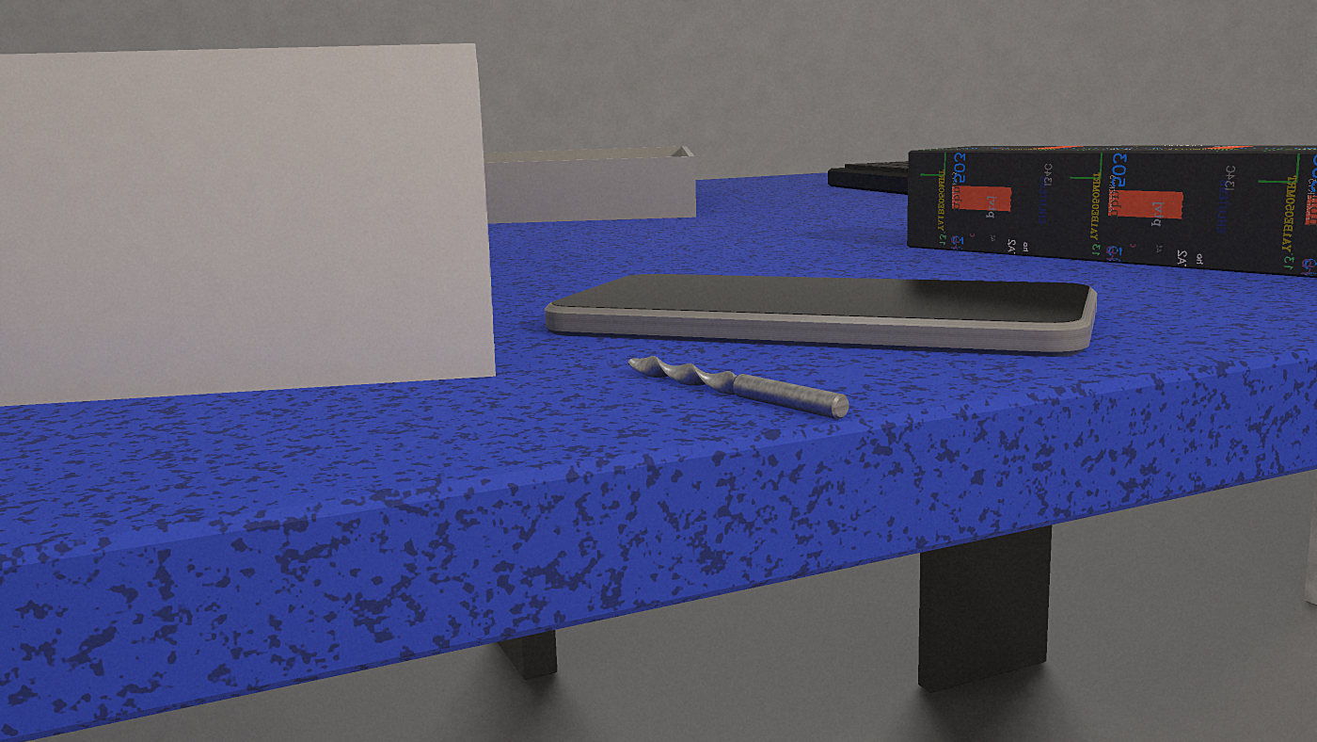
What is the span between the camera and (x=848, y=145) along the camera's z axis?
3.849 meters

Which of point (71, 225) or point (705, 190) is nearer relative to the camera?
point (71, 225)

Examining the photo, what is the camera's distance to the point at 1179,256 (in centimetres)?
41.5

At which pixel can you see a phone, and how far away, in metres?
(836,313), 0.298 metres

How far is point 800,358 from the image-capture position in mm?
285

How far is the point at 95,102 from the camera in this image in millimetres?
252

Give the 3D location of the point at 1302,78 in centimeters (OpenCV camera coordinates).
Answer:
(209.5, -95.0, 385.0)

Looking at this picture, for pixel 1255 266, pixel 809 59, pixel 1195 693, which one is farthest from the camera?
pixel 809 59

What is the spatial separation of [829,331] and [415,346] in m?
0.101

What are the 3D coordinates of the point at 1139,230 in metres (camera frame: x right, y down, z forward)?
(0.172, -0.050, 0.424)

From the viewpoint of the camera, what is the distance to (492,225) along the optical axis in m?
0.669

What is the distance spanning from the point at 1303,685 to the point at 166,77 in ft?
7.289

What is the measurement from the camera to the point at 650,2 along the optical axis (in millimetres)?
3735

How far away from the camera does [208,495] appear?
193 millimetres

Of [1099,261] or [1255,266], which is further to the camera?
[1099,261]

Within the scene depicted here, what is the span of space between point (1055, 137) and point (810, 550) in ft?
12.908

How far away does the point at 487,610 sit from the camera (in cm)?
20.1

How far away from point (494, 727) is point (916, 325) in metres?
1.818
